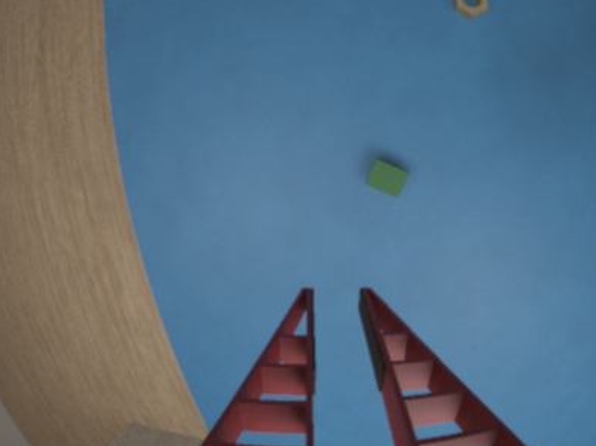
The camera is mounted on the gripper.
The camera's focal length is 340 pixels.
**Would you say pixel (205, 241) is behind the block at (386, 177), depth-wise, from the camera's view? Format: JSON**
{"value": true}

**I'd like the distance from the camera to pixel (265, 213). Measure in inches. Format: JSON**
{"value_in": 17.3}

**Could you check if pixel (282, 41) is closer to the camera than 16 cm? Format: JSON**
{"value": false}

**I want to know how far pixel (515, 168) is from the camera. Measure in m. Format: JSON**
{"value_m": 0.354}

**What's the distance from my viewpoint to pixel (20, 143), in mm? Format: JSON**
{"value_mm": 1479}

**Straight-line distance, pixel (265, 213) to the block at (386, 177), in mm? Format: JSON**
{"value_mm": 161}

